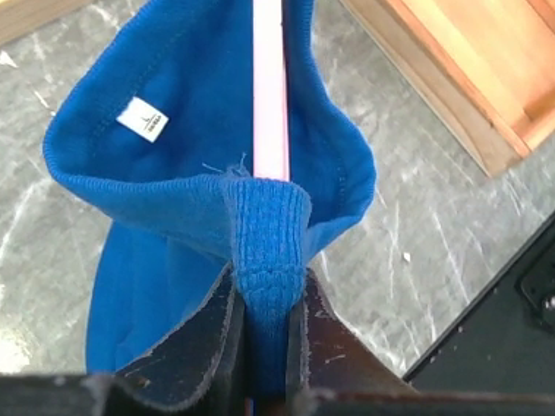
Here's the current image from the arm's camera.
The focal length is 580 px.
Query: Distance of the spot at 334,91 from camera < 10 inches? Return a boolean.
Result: false
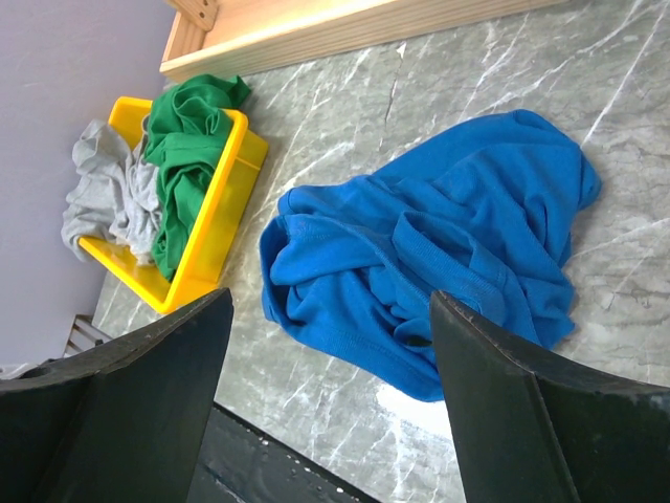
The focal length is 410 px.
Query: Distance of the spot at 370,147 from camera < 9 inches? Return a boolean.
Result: false
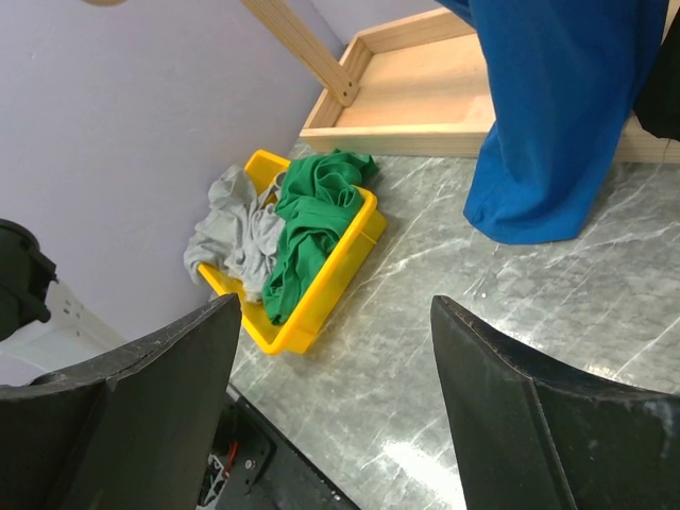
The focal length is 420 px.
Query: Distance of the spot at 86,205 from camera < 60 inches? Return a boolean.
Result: true
